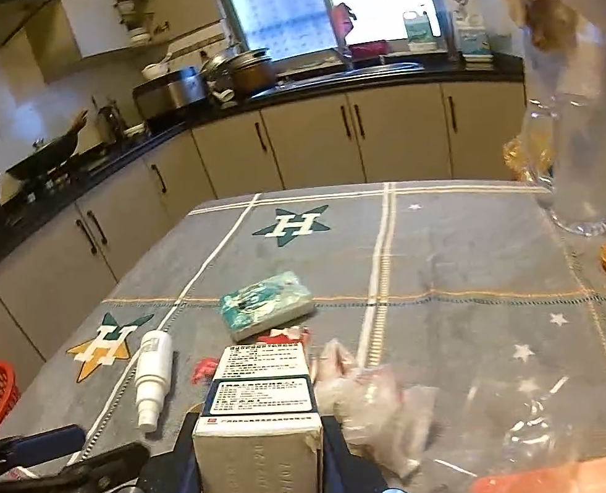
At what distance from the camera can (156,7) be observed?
5.927 feet

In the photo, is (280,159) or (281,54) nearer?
(280,159)

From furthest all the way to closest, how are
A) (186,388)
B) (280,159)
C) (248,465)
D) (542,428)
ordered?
(280,159), (186,388), (542,428), (248,465)

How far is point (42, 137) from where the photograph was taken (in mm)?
1413

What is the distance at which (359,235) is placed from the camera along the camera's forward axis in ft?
1.430

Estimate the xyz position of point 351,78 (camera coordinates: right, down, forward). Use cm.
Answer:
(20.8, -68.3, 142.1)

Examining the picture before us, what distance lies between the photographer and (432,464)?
18.5 centimetres

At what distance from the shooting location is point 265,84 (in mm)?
1811

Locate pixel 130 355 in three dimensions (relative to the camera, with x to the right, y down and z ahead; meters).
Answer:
(-0.165, 0.101, 0.324)

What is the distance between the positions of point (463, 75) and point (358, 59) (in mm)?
621

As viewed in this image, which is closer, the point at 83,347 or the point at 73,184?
the point at 83,347

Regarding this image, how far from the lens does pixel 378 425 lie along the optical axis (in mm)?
175

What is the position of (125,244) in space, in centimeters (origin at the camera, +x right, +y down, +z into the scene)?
(-61.8, -2.5, 123.3)

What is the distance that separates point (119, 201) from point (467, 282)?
3.964 feet

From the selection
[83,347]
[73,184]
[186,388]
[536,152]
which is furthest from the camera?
[73,184]

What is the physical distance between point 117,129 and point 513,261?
183.8 cm

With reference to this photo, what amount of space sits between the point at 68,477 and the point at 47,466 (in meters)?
0.161

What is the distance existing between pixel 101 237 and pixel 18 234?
0.316m

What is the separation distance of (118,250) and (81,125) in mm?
471

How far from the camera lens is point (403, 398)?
0.633ft

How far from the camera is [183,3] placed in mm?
1782

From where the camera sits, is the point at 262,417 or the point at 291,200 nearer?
the point at 262,417

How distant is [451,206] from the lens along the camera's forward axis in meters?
0.455
